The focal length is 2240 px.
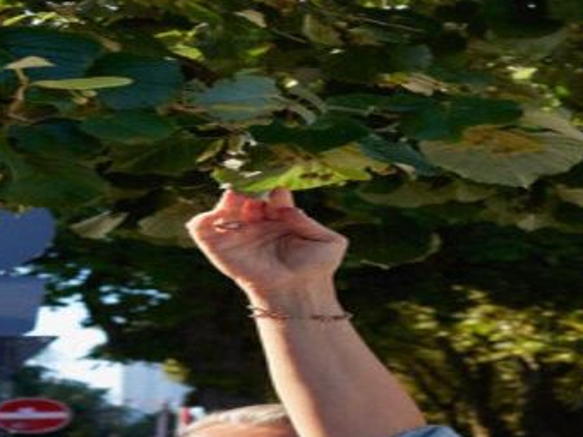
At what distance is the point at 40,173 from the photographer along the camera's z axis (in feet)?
10.8

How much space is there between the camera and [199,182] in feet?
12.9

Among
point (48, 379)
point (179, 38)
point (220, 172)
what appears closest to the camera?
point (220, 172)

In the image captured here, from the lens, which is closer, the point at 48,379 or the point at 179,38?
the point at 179,38

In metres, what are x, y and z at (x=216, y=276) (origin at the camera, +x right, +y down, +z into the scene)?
(-0.59, 0.47, 18.00)

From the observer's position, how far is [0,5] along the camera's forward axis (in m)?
4.71

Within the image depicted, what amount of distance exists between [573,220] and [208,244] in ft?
5.16

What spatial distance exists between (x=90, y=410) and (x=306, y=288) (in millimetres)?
77119

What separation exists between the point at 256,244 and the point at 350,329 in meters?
0.17

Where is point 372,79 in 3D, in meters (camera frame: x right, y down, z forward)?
(0.14, -0.24, 3.97)

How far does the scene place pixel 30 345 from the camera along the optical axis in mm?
12889

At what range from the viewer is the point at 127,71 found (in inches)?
126

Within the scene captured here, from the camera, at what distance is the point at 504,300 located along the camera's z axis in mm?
20627

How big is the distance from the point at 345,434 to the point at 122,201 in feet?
4.66

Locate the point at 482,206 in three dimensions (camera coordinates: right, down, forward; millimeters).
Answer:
(398, -26, 4676)

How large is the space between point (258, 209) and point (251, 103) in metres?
0.21

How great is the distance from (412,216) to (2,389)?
9266 mm

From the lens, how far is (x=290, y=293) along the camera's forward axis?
2890 millimetres

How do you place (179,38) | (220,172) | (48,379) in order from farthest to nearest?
1. (48,379)
2. (179,38)
3. (220,172)

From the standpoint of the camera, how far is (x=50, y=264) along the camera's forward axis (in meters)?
19.3

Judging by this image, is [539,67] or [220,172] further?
[539,67]

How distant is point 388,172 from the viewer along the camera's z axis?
11.7 ft
